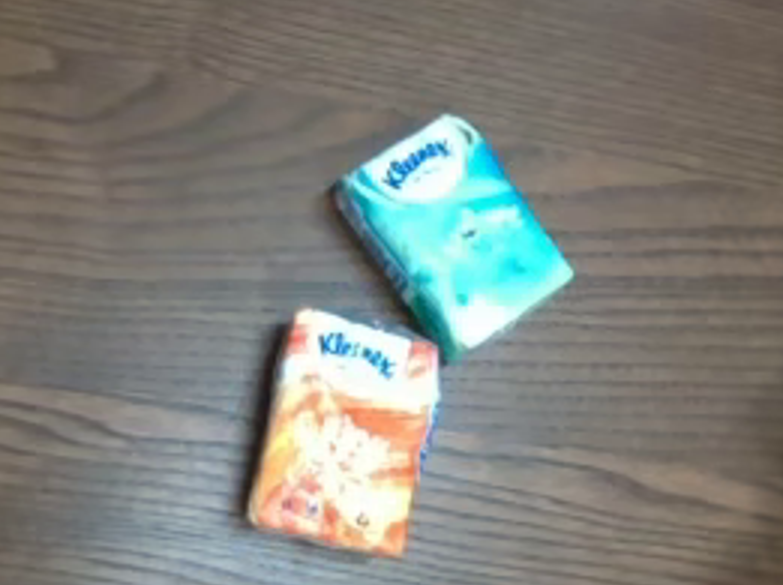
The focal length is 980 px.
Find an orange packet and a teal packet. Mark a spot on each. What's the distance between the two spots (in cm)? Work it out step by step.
Orange packet: at (355, 397), depth ≈ 31.9 cm
Teal packet: at (433, 208), depth ≈ 33.7 cm
Gap across the image ≈ 7.2 cm
Depth gap = 33.7 − 31.9 = 1.8 cm
Distance = √(gap across the image² + depth gap²) = √(7.2² + 1.8²) = 7.4 cm
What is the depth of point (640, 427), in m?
0.38
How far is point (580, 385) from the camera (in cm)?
37.2
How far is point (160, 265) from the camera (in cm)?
34.1
